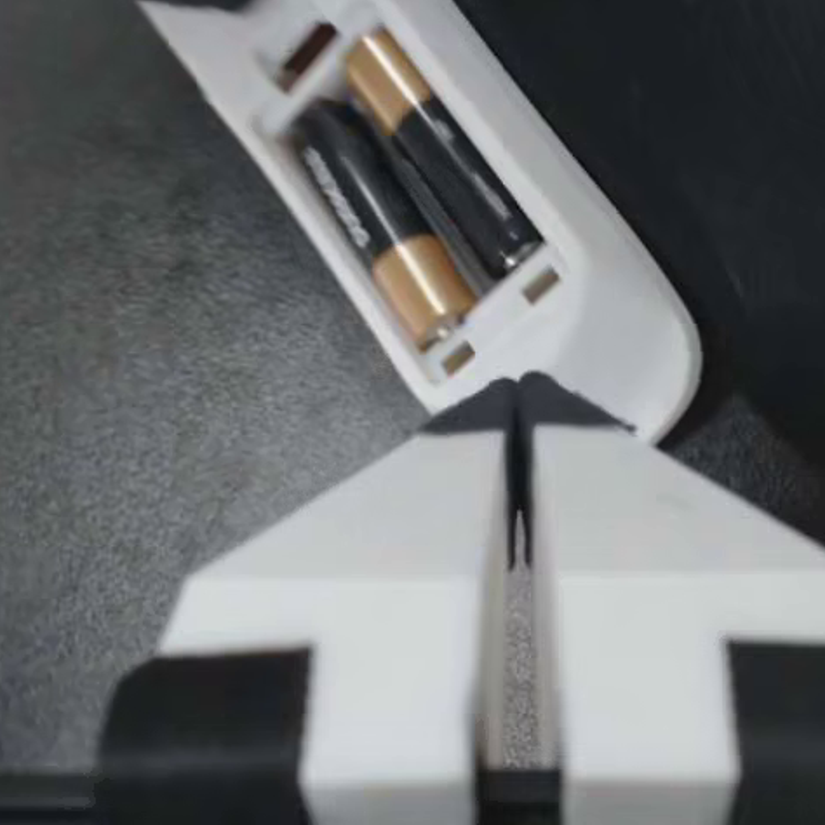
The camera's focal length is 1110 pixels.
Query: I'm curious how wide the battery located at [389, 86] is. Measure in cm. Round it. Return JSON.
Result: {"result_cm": 1}
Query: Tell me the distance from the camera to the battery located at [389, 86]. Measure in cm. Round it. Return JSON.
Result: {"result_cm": 19}
